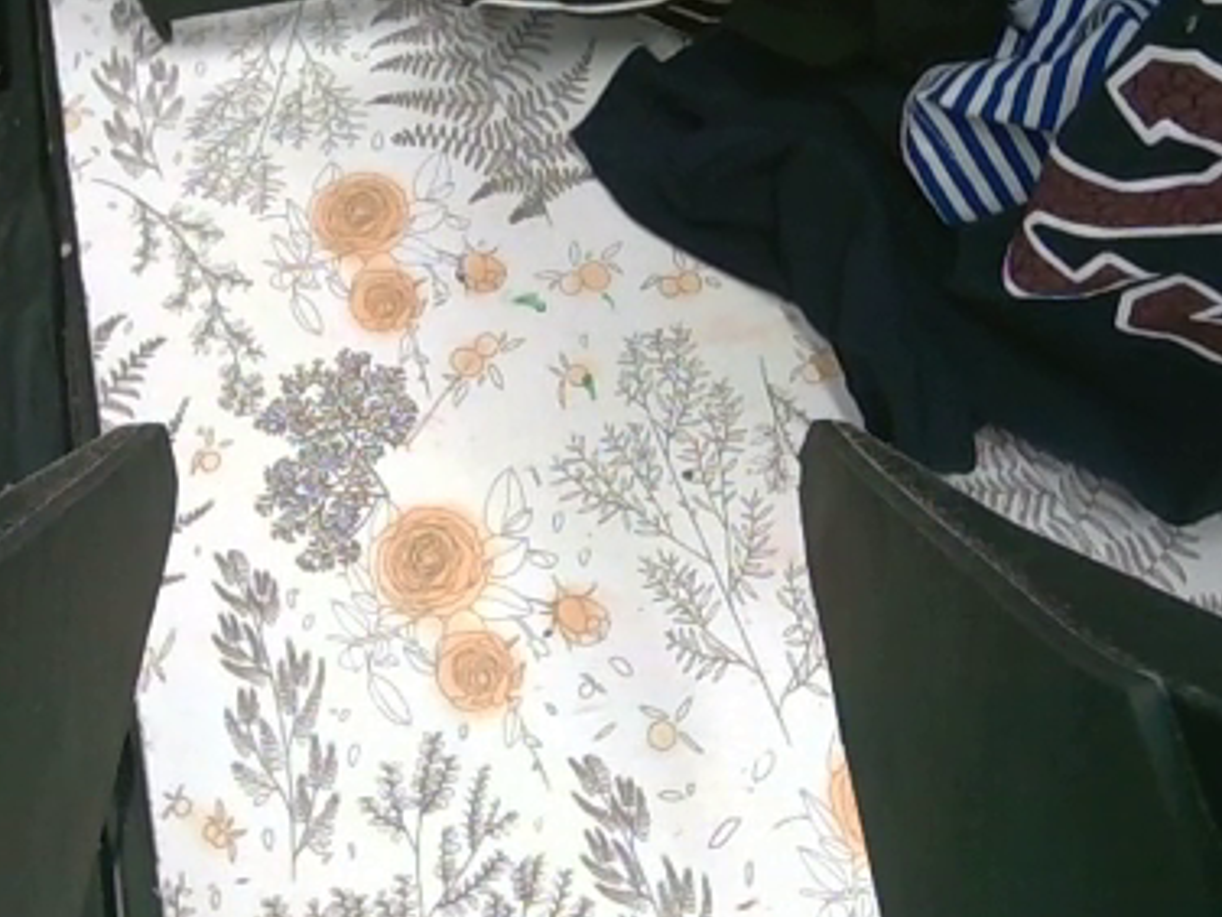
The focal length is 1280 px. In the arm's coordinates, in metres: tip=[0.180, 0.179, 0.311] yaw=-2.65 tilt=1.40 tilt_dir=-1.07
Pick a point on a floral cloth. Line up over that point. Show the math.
Floral cloth: at (498, 765)
Where the gripper would land: (529, 821)
Offset right in the image ~ -0.010 m
Offset up in the image ~ 0.017 m
Image right, in the arm's axes = (cos(yaw), sin(yaw)) = (cos(-2.65), sin(-2.65)) = (-0.882, -0.472)
Image up, in the arm's axes = (-sin(yaw), cos(yaw)) = (0.472, -0.882)
Move = offset right * image right + offset up * image up = -0.010 * (-0.882, -0.472) + 0.017 * (0.472, -0.882) = (0.017, -0.010) m
Target = tip + move = (0.180, 0.179) + (0.017, -0.010) = (0.197, 0.169) m
Distance to move = sqrt(0.017**2 + (-0.010)**2) = 0.01972 m
Lined up before moving (within 0.02 m)? 0.01972 < 0.02, so yes
